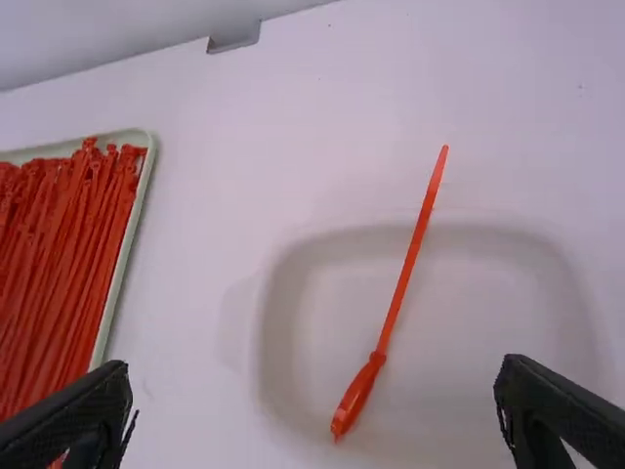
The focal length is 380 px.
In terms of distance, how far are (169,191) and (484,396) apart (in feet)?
1.009

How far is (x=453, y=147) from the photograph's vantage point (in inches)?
11.20

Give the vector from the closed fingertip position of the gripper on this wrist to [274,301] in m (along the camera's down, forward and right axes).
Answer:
(0.006, 0.157, -0.026)

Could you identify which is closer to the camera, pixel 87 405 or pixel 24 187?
pixel 87 405

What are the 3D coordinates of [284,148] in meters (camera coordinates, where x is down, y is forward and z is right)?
(-0.080, 0.337, -0.026)

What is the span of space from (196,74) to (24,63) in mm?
292

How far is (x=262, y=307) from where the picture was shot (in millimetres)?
244

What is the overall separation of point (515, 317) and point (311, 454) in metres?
0.152

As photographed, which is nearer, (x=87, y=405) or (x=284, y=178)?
(x=87, y=405)

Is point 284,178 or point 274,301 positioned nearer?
point 274,301

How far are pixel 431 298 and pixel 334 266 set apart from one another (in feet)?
0.226

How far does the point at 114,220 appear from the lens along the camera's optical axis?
0.354 m

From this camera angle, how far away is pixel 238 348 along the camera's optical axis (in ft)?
0.927

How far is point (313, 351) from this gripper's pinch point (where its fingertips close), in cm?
17.0

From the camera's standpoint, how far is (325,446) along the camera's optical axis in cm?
23.5

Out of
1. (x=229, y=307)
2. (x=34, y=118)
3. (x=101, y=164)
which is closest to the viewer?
(x=229, y=307)

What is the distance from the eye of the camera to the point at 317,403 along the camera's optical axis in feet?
0.812

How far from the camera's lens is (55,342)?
1.088ft

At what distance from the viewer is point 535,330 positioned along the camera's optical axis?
219 mm

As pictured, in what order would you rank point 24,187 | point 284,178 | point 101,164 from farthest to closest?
point 24,187 > point 101,164 > point 284,178

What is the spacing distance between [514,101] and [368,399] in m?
0.237

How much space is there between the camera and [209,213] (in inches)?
13.30

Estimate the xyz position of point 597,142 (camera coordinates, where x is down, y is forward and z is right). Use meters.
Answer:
(-0.064, 0.252, 0.188)

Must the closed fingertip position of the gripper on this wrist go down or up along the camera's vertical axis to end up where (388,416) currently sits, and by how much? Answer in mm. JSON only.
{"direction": "down", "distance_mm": 73}

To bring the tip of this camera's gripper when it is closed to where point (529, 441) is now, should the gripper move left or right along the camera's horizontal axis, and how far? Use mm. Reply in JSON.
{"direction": "right", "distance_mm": 46}

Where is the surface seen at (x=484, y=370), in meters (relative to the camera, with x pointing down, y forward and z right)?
(0.077, 0.222, 0.100)

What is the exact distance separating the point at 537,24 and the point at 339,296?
26.5 cm
